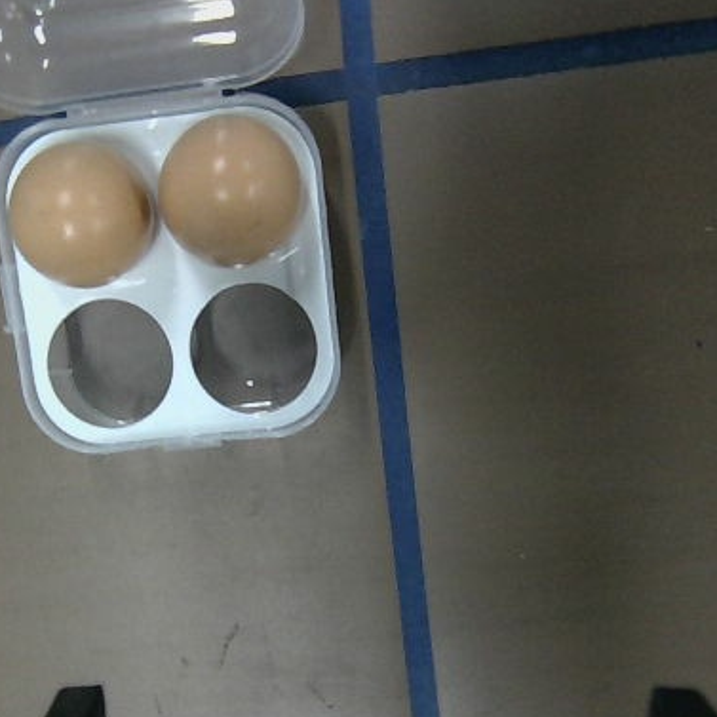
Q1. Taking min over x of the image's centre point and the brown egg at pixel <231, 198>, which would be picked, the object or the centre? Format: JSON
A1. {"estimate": "the object"}

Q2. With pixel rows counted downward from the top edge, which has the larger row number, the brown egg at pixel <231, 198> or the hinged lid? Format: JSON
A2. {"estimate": "the brown egg"}

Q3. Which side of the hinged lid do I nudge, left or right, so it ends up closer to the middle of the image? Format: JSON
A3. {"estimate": "left"}

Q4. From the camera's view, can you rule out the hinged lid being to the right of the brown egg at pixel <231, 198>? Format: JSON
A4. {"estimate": "yes"}

